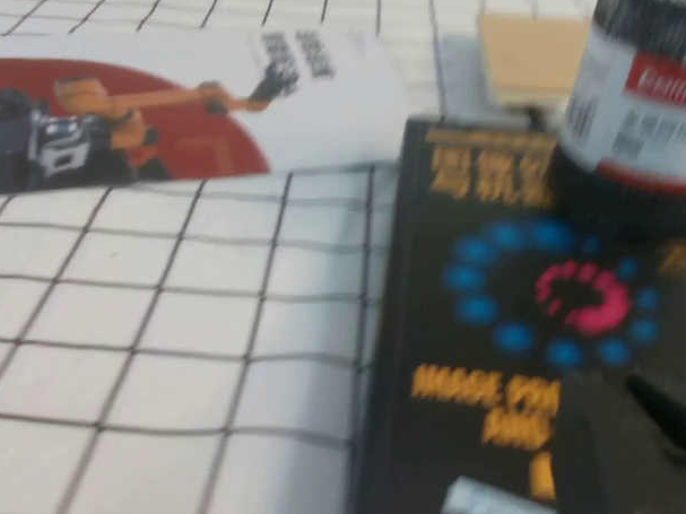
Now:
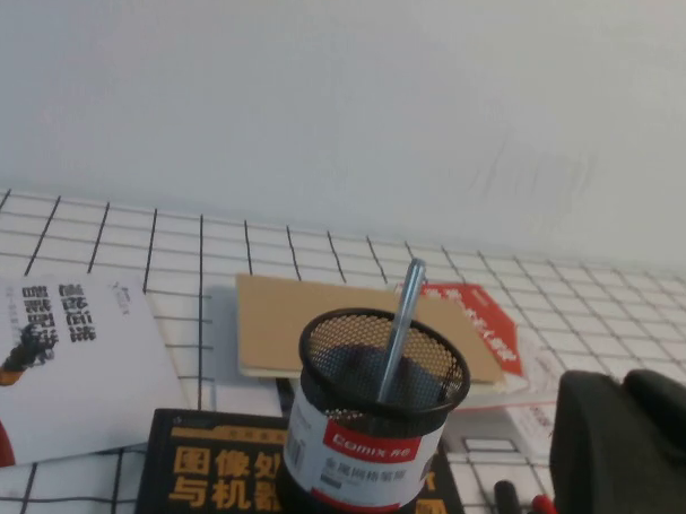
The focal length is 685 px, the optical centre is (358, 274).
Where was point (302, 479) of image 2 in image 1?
[589, 150]
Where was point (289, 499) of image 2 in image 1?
[566, 187]
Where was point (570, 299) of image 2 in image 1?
out of view
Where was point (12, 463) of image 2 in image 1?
[269, 171]
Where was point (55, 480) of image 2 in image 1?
[311, 188]
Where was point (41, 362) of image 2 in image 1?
[286, 93]
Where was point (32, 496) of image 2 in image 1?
[289, 199]
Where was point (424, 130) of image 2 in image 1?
out of view
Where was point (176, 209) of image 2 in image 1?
out of view
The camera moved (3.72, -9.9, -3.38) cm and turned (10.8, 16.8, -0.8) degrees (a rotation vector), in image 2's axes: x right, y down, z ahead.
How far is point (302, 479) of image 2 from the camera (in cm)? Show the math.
In image 1: (589, 150)
Lens distortion: small
Without the rotation = (589, 150) rotated by (-10.8, -16.8, 0.8) degrees = (378, 286)
Disparity in y = 286 - 479 = -193 px
Pixels from centre = 286 - 274 = 12 px
Depth = (focal length * move down - pixels from centre * move ahead) / disparity = (685 * (-9.9) - 12 * (-3.38)) / (-193) = (-6781.5 - (-40.56)) / (-193) = -6740.94 / (-193) = 34.9 cm
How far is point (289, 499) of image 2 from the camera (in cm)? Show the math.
In image 1: (566, 187)
Lens distortion: small
Without the rotation = (566, 187) rotated by (-10.8, -16.8, 0.8) degrees = (358, 320)
Disparity in y = 320 - 499 = -179 px
Pixels from centre = 320 - 274 = 46 px
Depth = (focal length * move down - pixels from centre * move ahead) / disparity = (685 * (-9.9) - 46 * (-3.38)) / (-179) = (-6781.5 - (-155.48)) / (-179) = -6626.02 / (-179) = 37.0 cm
